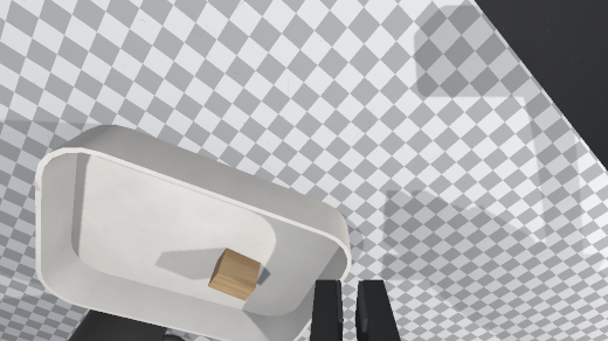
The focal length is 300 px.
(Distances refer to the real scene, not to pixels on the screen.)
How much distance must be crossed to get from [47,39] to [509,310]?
0.45 metres

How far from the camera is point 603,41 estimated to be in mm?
916

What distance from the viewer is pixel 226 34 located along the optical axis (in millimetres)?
186

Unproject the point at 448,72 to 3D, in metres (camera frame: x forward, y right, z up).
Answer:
(0.191, 0.093, 0.062)

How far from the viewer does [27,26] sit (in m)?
0.19

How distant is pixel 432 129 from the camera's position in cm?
21.0

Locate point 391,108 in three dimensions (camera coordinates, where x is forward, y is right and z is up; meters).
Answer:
(0.204, 0.059, 0.042)

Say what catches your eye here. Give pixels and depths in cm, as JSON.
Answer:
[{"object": "block", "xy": [235, 275], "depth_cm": 25.1}, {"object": "tray", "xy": [179, 238], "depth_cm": 26.4}]

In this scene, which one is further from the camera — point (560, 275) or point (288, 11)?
point (560, 275)

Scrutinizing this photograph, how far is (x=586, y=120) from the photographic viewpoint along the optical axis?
3.420 feet

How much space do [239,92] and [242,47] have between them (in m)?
0.03

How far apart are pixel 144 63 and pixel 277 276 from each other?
0.658ft

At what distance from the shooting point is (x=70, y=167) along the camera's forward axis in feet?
0.74

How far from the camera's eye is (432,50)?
7.28 inches

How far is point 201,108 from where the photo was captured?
0.688 ft

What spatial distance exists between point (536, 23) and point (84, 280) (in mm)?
1228
